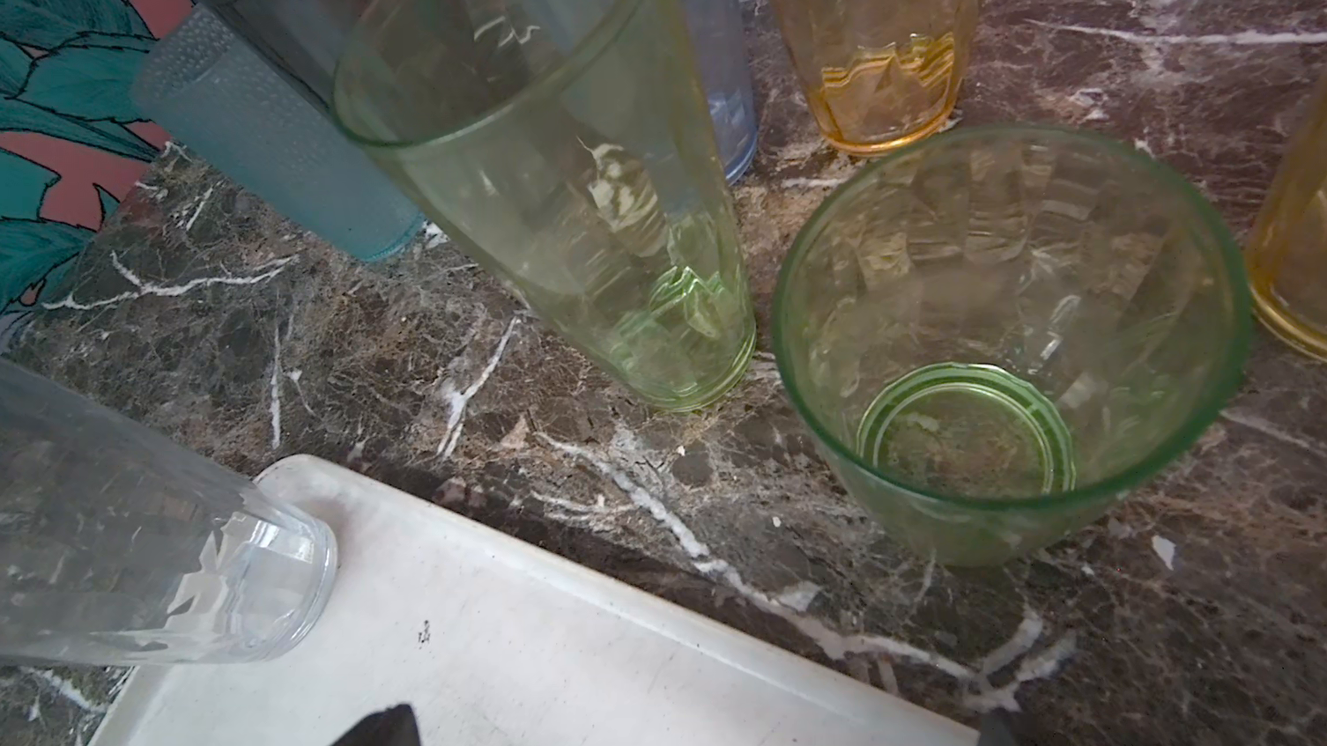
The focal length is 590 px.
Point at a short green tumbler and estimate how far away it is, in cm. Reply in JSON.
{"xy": [1013, 330], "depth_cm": 17.7}
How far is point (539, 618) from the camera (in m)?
0.22
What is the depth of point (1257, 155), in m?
0.20
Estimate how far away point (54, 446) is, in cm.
17.2
